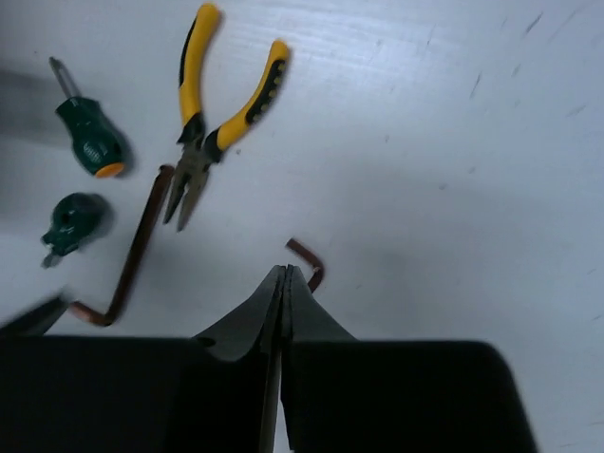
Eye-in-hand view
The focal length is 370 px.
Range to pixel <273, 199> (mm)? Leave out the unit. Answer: 288
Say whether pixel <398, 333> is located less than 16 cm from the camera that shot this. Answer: No
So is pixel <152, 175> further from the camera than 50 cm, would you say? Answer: No
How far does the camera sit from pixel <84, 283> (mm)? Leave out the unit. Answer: 345
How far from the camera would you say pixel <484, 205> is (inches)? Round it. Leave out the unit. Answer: 10
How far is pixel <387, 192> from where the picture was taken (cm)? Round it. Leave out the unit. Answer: 27
